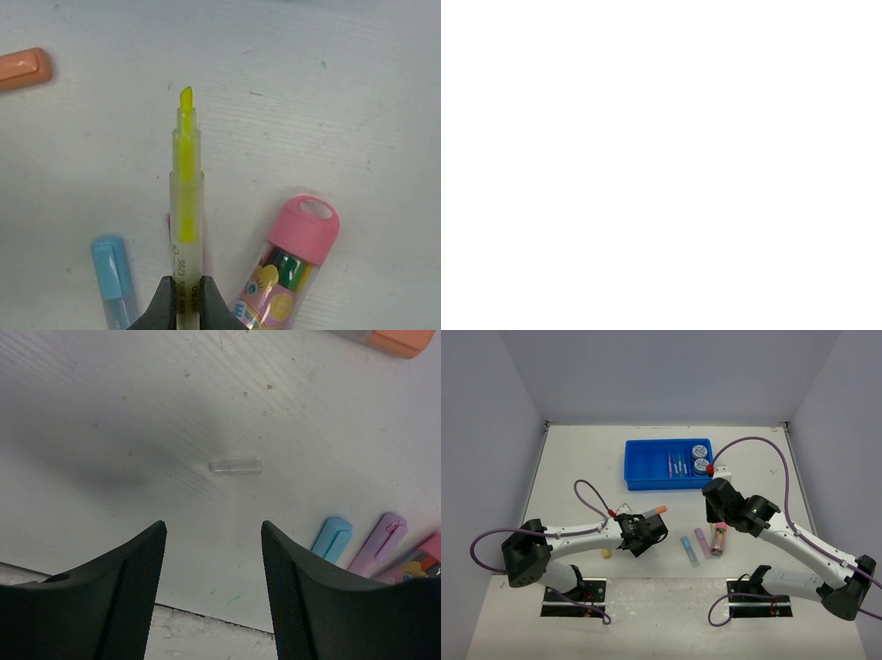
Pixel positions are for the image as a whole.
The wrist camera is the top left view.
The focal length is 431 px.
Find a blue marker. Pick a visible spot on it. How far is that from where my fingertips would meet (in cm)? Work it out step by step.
Where the fingertips would meet: pixel (190, 277), depth ≈ 14.9 cm
Blue marker: pixel (112, 279), depth ≈ 31.5 cm
Ahead = object depth - fingertip depth = 31.5 - 14.9 = 16.6 cm
Right of the fingertips ≈ -5.8 cm
Down from the fingertips ≈ 2.2 cm
Distance = sqrt(ahead^2 + right^2 + down^2) = sqrt(16.6^2 + (-5.8)^2 + 2.2^2) = 17.7 cm
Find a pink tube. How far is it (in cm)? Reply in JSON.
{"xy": [286, 272], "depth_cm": 28.3}
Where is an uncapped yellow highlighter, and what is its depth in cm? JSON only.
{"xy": [186, 208], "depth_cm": 12.6}
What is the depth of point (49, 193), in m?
0.326
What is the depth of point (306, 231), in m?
0.281
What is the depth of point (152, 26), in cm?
30.9
